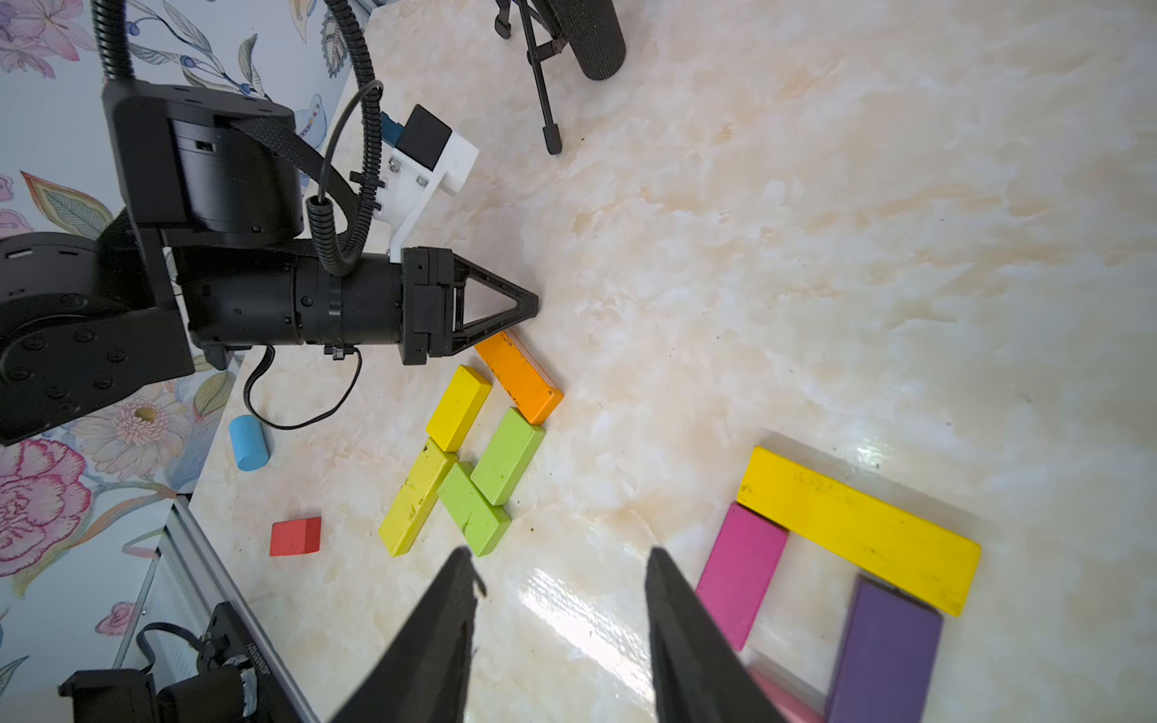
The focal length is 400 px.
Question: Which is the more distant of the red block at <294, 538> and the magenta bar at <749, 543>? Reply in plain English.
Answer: The red block is farther.

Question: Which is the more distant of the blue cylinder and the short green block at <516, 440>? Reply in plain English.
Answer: The blue cylinder is farther.

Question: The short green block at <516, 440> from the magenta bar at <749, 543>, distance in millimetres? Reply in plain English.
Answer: Somewhere around 158mm.

